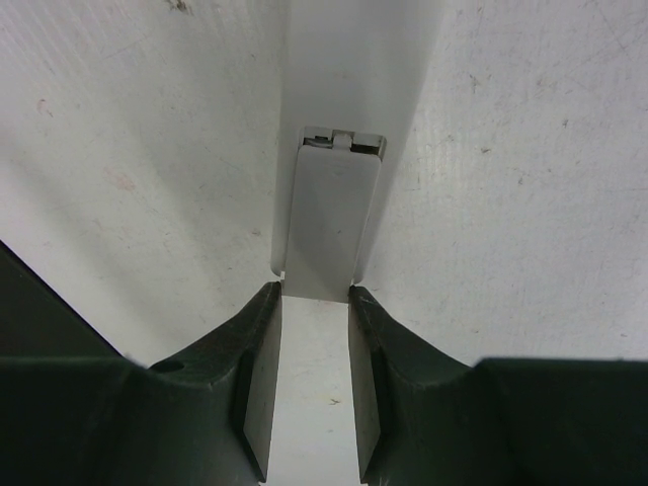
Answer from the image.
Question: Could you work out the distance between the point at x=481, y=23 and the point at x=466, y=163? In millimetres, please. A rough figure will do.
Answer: 44 millimeters.

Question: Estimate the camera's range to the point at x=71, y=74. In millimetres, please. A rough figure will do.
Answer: 117 millimeters.

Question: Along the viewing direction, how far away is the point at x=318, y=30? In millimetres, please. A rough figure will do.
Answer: 87 millimeters.

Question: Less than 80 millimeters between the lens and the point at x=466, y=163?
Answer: No.

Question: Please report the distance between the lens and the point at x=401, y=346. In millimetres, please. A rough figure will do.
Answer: 86 millimeters.

